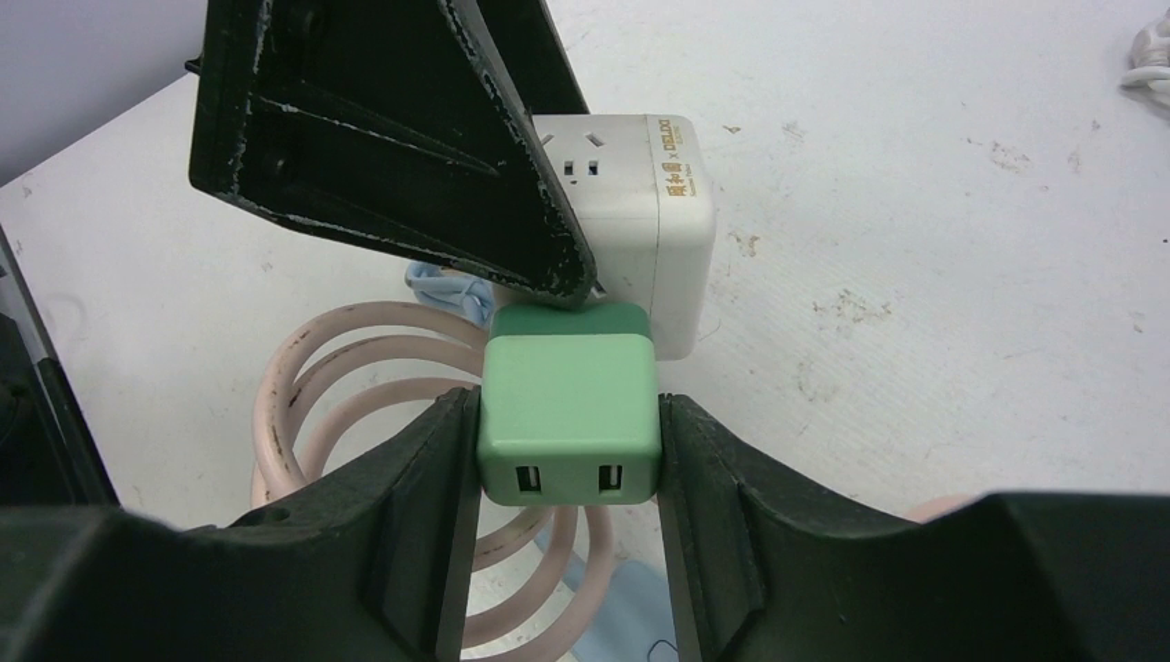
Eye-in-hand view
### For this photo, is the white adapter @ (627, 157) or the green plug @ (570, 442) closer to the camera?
The green plug.

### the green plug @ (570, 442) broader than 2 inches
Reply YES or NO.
NO

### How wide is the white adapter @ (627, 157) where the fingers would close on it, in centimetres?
Around 3.3 centimetres across.

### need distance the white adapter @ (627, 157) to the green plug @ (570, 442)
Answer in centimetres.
Approximately 7.7 centimetres.

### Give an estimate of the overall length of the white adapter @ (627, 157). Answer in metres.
It's 0.068 metres long.

